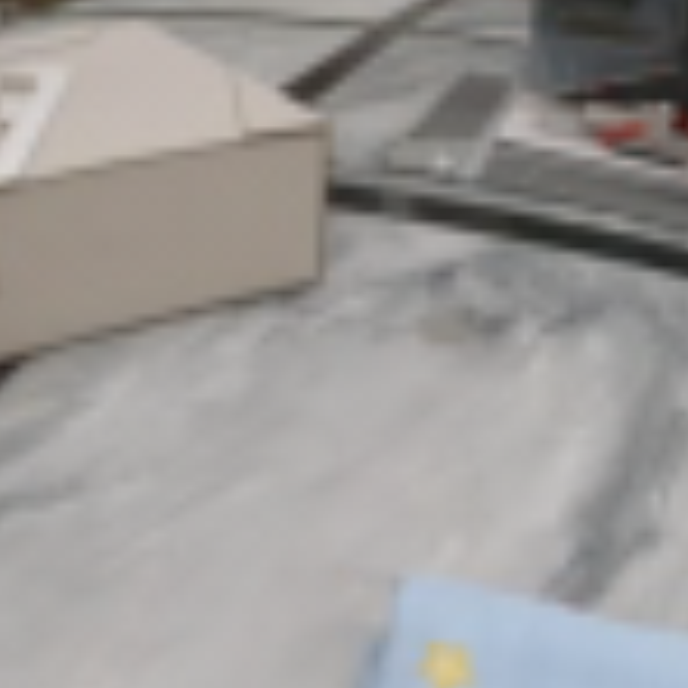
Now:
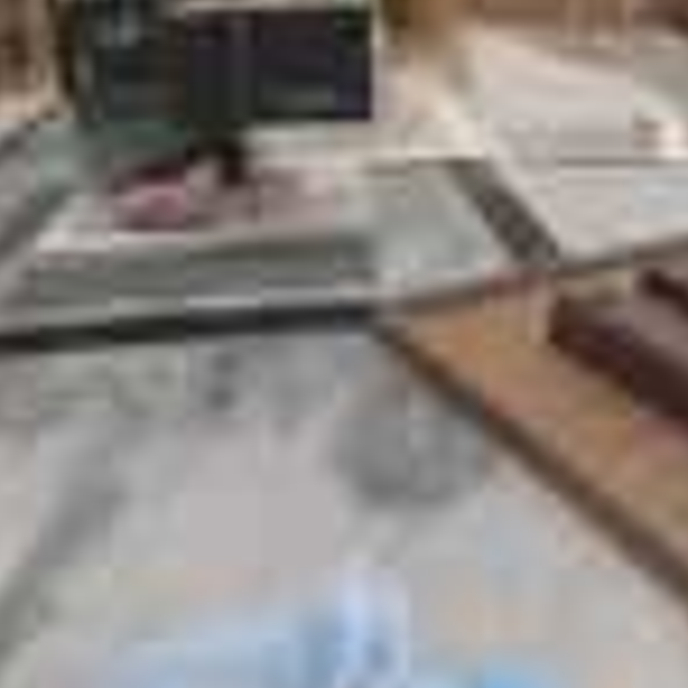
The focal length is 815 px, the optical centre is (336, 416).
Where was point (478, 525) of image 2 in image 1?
out of view
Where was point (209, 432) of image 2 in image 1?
out of view
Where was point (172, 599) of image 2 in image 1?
out of view
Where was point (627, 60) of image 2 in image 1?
out of view
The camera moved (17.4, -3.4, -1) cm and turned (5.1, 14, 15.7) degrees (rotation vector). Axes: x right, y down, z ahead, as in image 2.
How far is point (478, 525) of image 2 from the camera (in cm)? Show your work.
Match in image 1: out of view, so can't triangulate
Estimated depth ≈ 35.2 cm
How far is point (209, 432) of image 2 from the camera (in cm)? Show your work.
Match in image 1: out of view, so can't triangulate
Estimated depth ≈ 42.1 cm
